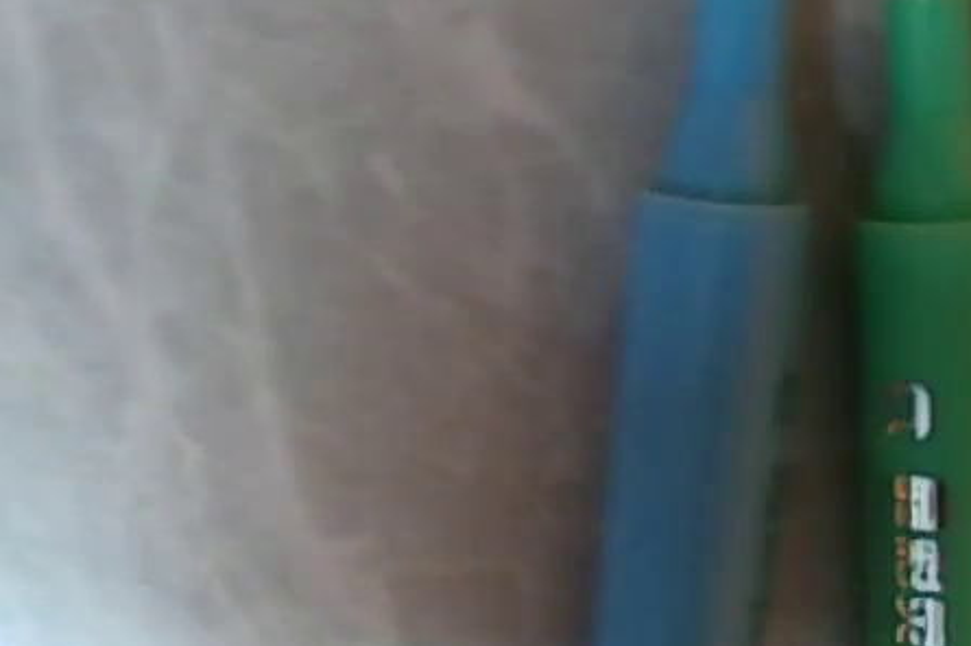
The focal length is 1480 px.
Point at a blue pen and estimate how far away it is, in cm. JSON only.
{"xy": [714, 282], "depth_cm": 11.5}
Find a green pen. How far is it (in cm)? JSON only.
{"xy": [937, 252], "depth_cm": 11.5}
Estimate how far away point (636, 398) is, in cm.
11.9
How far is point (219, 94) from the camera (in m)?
0.126
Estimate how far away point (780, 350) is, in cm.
11.6
